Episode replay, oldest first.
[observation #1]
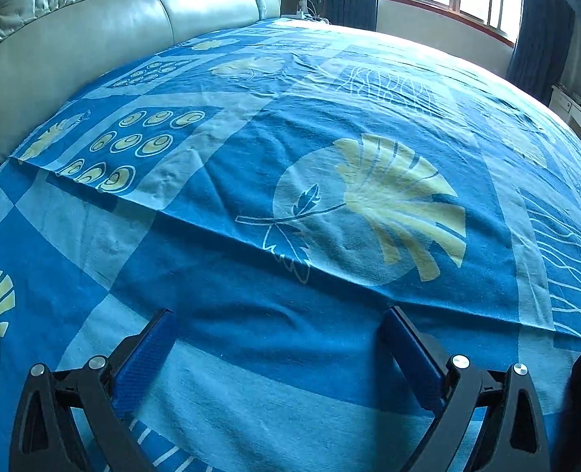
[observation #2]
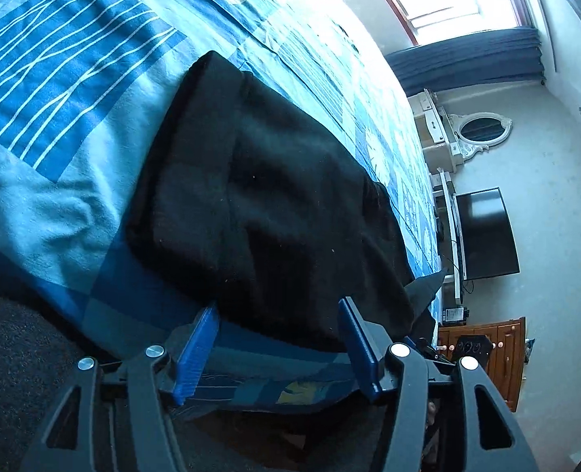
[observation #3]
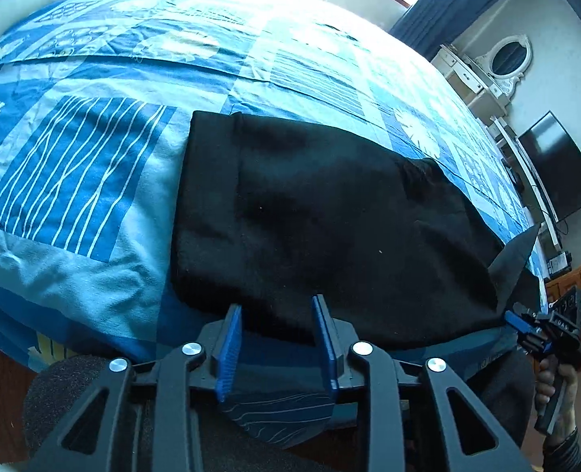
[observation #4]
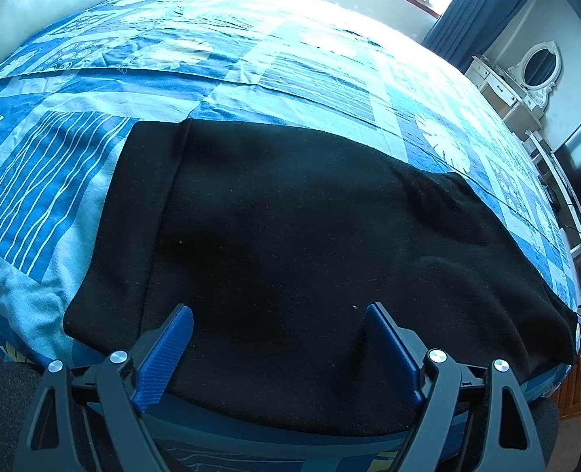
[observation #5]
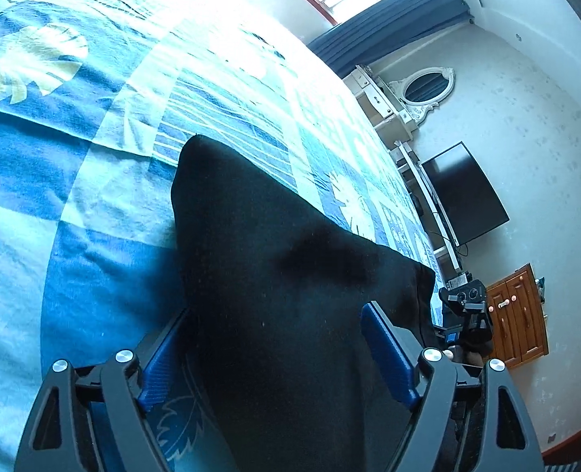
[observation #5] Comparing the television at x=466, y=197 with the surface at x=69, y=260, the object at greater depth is the television at x=466, y=197.
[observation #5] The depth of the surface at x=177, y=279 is 11.3 cm.
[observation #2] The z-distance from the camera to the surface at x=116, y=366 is 6.3 cm.
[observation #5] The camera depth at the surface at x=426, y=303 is 28.4 cm.
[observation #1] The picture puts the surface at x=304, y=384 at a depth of 8.2 cm.
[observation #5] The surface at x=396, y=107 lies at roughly 235.9 cm from the camera.
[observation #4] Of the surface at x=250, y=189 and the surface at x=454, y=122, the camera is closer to the surface at x=250, y=189.
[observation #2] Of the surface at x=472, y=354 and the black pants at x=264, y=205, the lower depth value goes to the black pants at x=264, y=205.
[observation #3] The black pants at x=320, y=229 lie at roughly 16.8 cm from the camera.
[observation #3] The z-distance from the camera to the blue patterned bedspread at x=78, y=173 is 13.4 cm.
